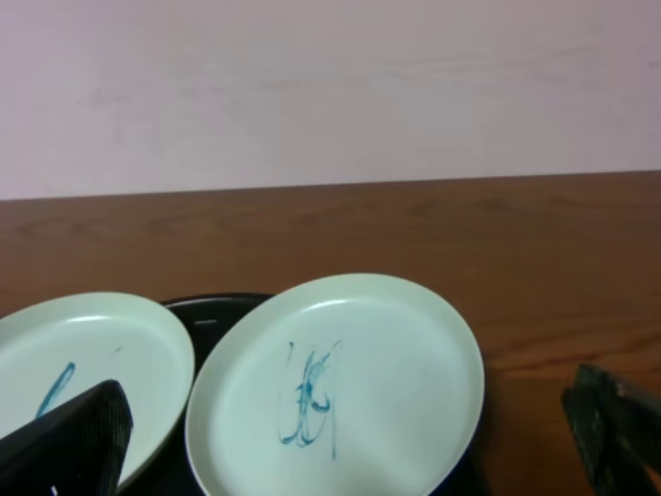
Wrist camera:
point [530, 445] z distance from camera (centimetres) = 25.6
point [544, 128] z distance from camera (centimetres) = 55.2
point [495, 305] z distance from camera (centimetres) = 36.6
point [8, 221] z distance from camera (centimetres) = 61.2
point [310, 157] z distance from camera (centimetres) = 60.1
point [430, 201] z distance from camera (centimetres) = 53.8
